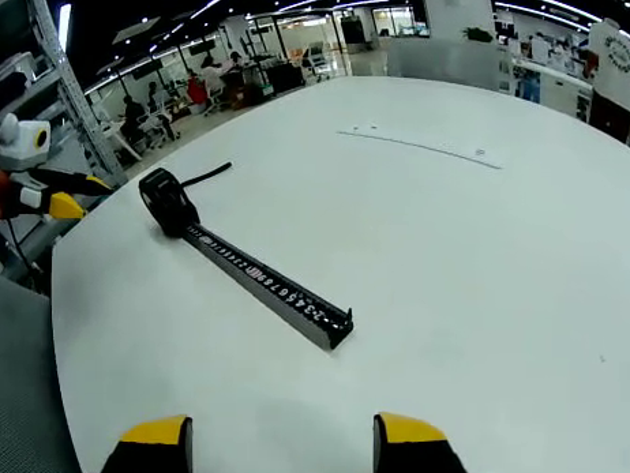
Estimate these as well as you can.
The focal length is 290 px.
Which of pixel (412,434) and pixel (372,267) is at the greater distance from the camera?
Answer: Pixel (372,267).
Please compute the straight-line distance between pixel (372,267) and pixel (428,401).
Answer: Around 12.5 centimeters.
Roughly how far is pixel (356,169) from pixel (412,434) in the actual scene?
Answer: Around 35.3 centimeters.
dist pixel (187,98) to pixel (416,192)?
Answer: Around 601.4 centimeters.
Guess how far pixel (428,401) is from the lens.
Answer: Around 15.2 centimeters.
